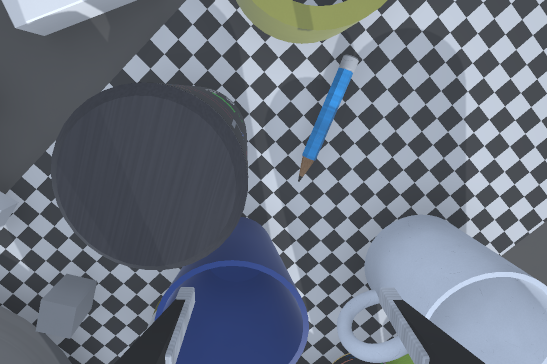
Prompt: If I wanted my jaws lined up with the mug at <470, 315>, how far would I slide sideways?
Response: 14.0 cm to the right.

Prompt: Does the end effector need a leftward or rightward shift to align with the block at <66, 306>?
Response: Left.

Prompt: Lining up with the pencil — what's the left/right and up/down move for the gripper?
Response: 3.4 cm to the right, 6.9 cm up.

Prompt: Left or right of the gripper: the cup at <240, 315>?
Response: Left.

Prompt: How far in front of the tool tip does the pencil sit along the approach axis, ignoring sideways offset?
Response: 9.8 cm.

